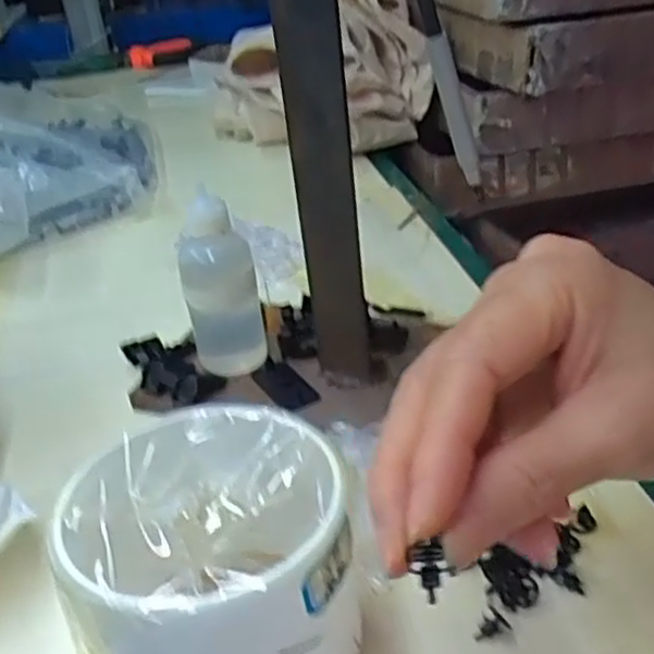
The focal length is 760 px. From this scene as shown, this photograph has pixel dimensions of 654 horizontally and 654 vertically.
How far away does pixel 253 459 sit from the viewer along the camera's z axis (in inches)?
9.47

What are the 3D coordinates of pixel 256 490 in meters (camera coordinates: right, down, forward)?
(-0.021, 0.050, 0.230)

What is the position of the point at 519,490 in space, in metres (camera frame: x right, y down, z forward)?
(0.045, 0.038, 0.175)

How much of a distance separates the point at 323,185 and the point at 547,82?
0.33 metres

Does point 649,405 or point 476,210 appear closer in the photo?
point 649,405

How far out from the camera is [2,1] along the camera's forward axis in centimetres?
114.2

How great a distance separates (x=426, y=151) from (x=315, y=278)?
1.188 ft

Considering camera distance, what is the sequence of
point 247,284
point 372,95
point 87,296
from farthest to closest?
point 372,95 → point 87,296 → point 247,284

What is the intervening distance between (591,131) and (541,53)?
0.10 m

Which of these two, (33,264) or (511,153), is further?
(511,153)

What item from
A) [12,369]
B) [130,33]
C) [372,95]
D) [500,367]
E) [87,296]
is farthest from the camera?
[130,33]

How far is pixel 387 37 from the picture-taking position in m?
0.69

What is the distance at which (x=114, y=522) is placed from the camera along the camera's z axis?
0.714 feet

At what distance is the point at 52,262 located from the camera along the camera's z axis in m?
0.54

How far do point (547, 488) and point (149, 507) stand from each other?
0.12m

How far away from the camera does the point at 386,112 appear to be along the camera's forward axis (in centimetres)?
68.0

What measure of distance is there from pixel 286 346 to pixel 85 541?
0.20m

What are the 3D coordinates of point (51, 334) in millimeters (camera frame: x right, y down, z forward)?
(-162, 5, 464)

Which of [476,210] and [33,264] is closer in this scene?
[33,264]

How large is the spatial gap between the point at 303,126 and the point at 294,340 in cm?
12.5

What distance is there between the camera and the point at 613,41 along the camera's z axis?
1.953 ft

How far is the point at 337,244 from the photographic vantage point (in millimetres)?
344

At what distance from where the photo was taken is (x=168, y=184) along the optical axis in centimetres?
66.7
